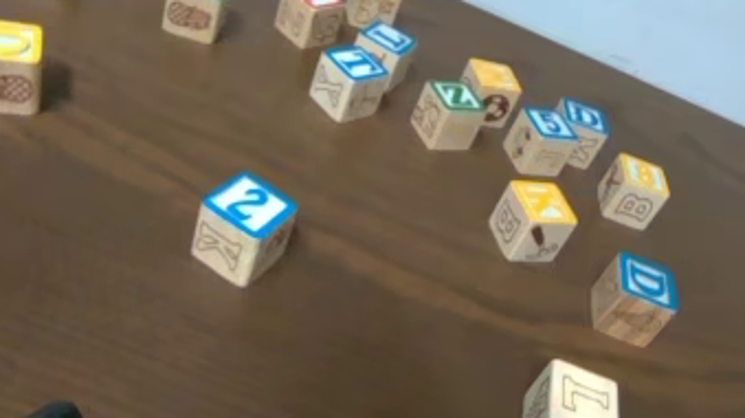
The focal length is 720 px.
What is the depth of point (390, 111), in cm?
43.7
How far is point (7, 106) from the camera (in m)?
0.32
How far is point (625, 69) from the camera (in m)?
0.62
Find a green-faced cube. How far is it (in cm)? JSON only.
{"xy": [570, 399], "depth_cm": 27.8}
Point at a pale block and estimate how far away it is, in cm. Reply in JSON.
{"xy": [245, 227], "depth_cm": 28.2}
